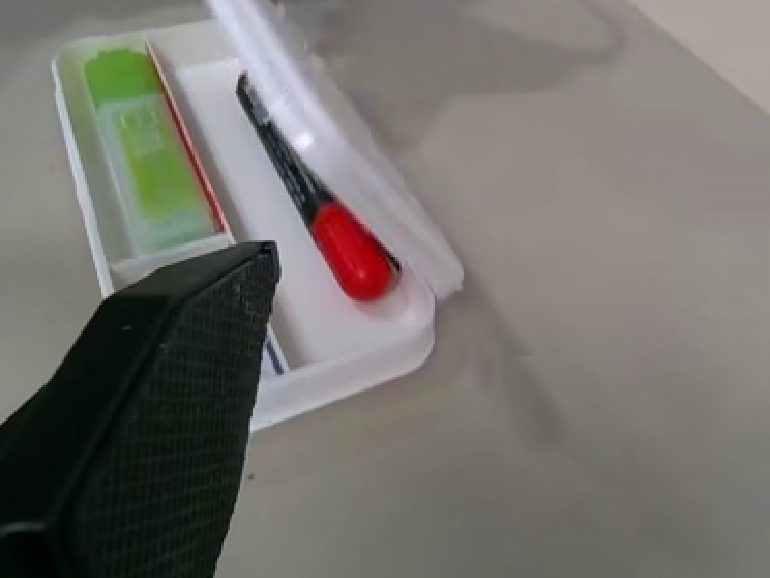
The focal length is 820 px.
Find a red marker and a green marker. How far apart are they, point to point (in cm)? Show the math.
Red marker: at (352, 253), depth ~ 24.0 cm
Green marker: at (160, 191), depth ~ 25.3 cm
Difference in the image plane ~ 6.5 cm
Depth difference = 25.3 - 24.0 = 1.3 cm
Straight-line distance = sqrt(difference in the image plane**2 + depth difference**2) = sqrt(6.5**2 + 1.3**2) = 6.6 cm
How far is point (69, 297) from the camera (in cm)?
27.0
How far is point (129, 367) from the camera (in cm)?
6.6
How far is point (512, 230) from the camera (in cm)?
30.1
